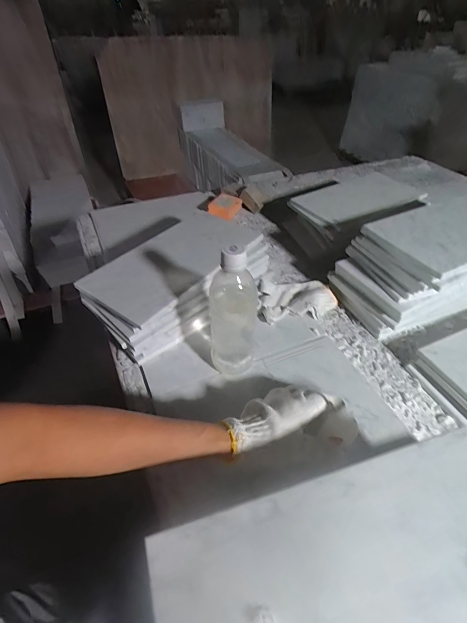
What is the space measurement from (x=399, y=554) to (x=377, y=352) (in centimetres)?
35.6

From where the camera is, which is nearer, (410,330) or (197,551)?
(197,551)

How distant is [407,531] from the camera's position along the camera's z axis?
0.265 meters

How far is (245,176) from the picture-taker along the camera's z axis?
1917mm

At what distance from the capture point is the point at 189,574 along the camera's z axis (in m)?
0.243

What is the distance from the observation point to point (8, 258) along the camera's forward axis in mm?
1498

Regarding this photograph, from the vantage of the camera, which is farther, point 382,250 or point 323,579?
point 382,250

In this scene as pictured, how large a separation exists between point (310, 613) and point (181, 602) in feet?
0.286

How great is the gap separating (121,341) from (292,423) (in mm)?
283

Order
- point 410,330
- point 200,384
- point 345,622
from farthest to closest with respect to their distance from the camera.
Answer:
point 410,330 → point 200,384 → point 345,622

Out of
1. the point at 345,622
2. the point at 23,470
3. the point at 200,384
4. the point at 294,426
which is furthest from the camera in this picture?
the point at 200,384

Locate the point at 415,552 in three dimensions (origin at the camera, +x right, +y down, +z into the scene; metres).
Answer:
(0.135, 0.180, 0.255)

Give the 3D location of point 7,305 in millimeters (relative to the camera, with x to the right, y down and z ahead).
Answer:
(-996, -25, 1508)

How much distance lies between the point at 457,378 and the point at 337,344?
0.175 metres

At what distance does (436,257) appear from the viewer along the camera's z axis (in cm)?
50.7

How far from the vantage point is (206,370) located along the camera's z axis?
53.0 centimetres

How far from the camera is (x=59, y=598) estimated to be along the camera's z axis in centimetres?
39.3

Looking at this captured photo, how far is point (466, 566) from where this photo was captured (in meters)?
0.248

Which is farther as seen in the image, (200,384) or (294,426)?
(200,384)

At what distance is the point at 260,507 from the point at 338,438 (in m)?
0.181

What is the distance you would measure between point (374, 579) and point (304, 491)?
71 millimetres

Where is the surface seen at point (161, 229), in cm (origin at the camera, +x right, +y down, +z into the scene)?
(-14.1, -15.9, 66.5)

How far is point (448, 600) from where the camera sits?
23.5 cm
